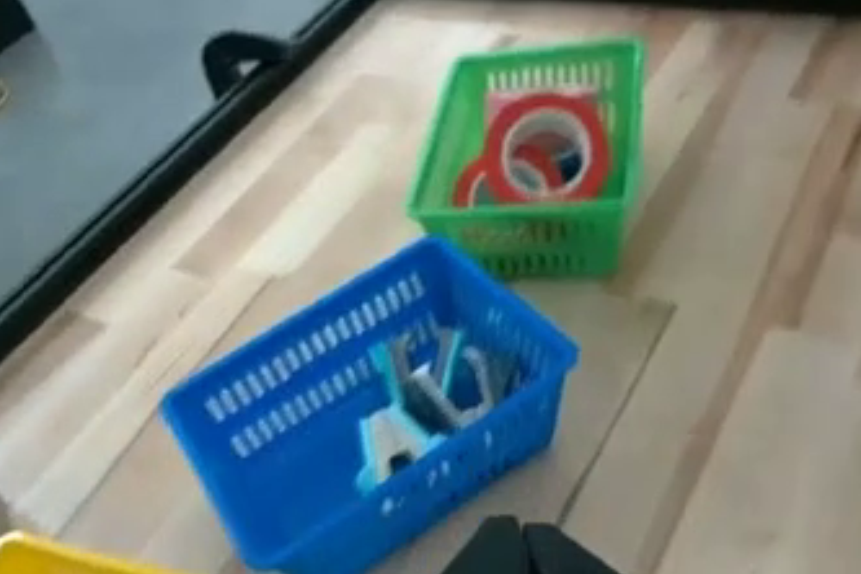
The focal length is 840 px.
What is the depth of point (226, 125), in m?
0.611
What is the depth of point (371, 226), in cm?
51.3
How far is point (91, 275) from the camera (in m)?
0.545
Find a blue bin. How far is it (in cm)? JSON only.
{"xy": [267, 412], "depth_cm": 40.1}
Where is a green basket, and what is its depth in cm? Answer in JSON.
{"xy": [531, 239], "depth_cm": 42.7}
